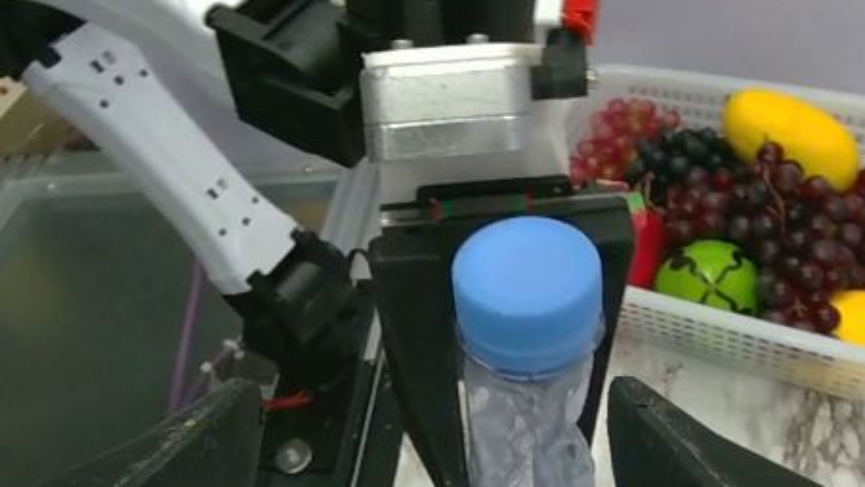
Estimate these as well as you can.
> am i left of the blue cap located at (x=527, y=272)
yes
